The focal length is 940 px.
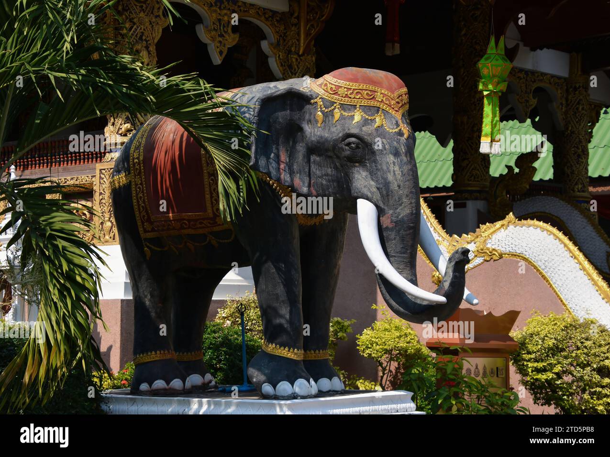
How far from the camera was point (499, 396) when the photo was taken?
876 cm

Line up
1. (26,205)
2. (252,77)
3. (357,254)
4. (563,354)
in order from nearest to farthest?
1. (26,205)
2. (563,354)
3. (357,254)
4. (252,77)

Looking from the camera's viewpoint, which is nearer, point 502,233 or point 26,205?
point 26,205

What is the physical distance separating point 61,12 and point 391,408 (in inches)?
146

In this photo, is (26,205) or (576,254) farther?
(576,254)

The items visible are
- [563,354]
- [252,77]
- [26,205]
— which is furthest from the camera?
[252,77]

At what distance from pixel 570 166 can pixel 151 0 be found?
9969 millimetres

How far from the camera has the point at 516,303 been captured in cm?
1119

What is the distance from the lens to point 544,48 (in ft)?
55.4

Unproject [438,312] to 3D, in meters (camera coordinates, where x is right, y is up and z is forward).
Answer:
(0.89, -0.57, 6.29)

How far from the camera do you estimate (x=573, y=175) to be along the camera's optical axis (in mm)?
17660

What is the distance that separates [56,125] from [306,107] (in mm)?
1809

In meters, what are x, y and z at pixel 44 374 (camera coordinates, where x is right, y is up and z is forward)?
(-1.62, -0.91, 5.84)

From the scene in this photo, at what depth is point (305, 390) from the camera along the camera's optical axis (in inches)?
260

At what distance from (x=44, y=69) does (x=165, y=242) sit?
180 cm

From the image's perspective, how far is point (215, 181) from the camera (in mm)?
7013

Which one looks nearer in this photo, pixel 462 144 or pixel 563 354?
pixel 563 354

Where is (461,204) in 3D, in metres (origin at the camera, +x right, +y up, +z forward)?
(2.50, 0.38, 14.99)

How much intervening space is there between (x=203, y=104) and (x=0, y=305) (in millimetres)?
3275

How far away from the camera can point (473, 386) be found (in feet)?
28.0

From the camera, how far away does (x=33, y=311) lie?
1126 cm
